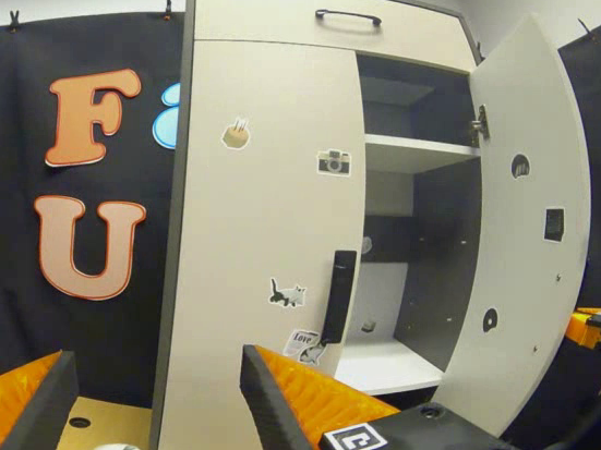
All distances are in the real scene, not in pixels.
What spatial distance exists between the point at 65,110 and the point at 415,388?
3.963 feet

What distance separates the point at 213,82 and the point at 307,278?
0.36 meters

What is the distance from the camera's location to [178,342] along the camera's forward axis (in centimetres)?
47.9

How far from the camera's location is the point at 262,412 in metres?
0.12

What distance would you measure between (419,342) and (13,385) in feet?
2.57

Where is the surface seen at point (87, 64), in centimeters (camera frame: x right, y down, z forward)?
(-62.1, -58.1, 82.8)

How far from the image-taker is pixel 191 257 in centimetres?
47.7

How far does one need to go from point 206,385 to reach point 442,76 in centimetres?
75.8

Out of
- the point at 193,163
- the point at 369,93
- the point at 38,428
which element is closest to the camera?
the point at 38,428

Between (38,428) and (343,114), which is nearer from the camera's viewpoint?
(38,428)

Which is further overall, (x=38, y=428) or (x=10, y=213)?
(x=10, y=213)

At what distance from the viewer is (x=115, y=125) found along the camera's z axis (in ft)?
2.80

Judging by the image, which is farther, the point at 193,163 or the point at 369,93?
the point at 369,93

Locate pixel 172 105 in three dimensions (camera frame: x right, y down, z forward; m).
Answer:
(-0.349, -0.396, 0.899)

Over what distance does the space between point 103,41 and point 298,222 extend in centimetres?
95.0

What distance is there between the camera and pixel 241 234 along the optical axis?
489mm

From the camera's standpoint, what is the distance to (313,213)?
509mm

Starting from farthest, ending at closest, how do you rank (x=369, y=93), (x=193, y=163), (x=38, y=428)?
1. (x=369, y=93)
2. (x=193, y=163)
3. (x=38, y=428)

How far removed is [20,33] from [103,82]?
470 mm

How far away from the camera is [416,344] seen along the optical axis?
0.74 m

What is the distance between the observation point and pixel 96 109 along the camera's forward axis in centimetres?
83.8

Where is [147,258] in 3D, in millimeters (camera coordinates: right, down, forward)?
(-415, 112, 892)

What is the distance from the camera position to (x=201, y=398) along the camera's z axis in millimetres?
492
